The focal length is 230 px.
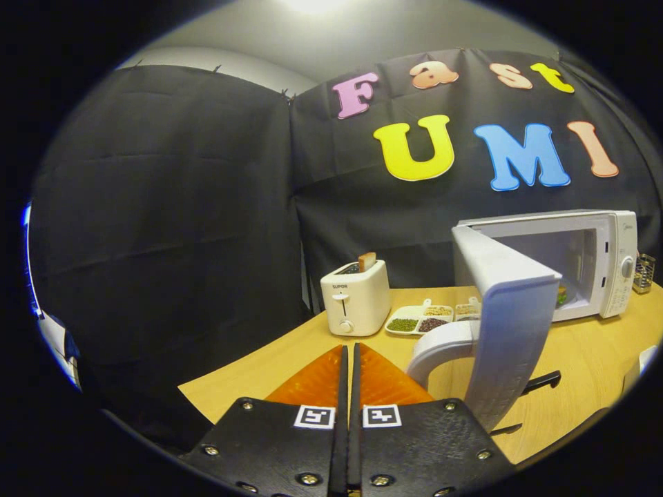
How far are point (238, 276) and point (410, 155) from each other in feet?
2.755

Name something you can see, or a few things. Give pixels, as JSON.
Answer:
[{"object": "wooden table", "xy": [597, 352]}]

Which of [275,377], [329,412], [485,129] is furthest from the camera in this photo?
[485,129]

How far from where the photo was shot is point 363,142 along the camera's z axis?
85.4cm

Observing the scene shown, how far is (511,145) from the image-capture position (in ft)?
1.750

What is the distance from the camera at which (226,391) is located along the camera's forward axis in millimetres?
289

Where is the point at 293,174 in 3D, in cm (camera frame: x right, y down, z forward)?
(-18.8, -40.9, 103.9)

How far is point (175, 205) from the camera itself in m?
0.649

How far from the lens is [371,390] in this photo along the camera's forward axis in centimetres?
8.5

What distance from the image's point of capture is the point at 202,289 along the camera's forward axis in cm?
70.7

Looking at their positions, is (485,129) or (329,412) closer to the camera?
(329,412)

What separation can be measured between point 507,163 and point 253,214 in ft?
3.270

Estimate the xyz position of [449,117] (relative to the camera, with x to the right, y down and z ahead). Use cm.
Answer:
(43.9, -59.7, 64.9)

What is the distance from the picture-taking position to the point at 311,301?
3.418ft

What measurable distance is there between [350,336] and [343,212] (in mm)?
599

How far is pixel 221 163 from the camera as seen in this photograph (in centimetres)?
78.4

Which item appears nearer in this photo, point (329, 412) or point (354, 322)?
point (329, 412)

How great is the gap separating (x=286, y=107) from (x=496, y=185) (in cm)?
116.5
